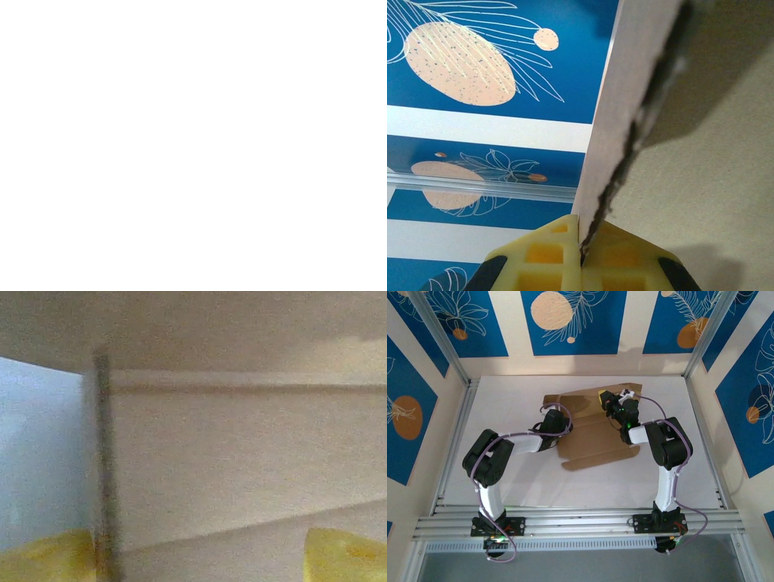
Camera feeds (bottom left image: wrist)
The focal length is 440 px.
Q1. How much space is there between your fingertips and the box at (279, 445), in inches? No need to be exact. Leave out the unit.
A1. 3

